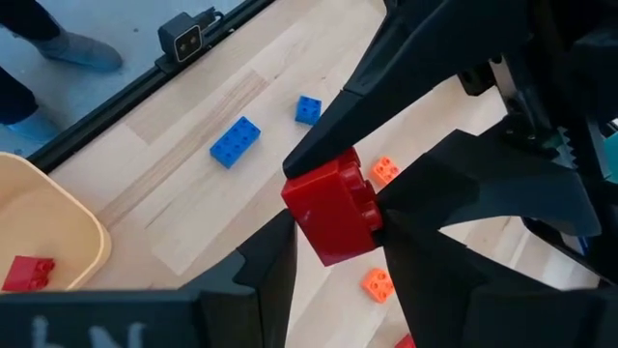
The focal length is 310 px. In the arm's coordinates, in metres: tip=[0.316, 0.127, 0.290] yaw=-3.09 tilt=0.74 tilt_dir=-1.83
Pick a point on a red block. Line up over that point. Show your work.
Red block: at (336, 205)
Going straight down, the gripper lands at: (337, 225)
Error right in the picture ~ -0.005 m
Error up in the picture ~ 0.003 m
Picture right, in the arm's axes = (cos(yaw), sin(yaw)) = (cos(-3.09), sin(-3.09)) = (-0.999, -0.052)
Picture up, in the arm's axes = (-sin(yaw), cos(yaw)) = (0.052, -0.999)
Move = error right * picture right + error up * picture up = -0.005 * (-0.999, -0.052) + 0.003 * (0.052, -0.999) = (0.005, -0.003) m
New position = tip + move = (0.316, 0.127) + (0.005, -0.003) = (0.321, 0.124) m
Length of the move = sqrt(0.005**2 + (-0.003)**2) = 0.006 m
Lined up to begin with (within 0.02 m)? 0.006 < 0.02, so yes
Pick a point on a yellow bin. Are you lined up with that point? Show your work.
Yellow bin: at (48, 232)
Going straight down, the gripper lands at: (337, 225)
Error right in the picture ~ -0.220 m
Error up in the picture ~ 0.030 m, ignoring height (the point only appears below the landing spot because of the viewpoint)
Picture right, in the arm's axes = (cos(yaw), sin(yaw)) = (cos(-3.09), sin(-3.09)) = (-0.999, -0.052)
Picture up, in the arm's axes = (-sin(yaw), cos(yaw)) = (0.052, -0.999)
Move = error right * picture right + error up * picture up = -0.220 * (-0.999, -0.052) + 0.030 * (0.052, -0.999) = (0.221, -0.019) m
New position = tip + move = (0.316, 0.127) + (0.221, -0.019) = (0.537, 0.108) m
Length of the move = sqrt(0.221**2 + (-0.019)**2) = 0.222 m
Lined up (within 0.02 m)? 0.222 >= 0.02, so no
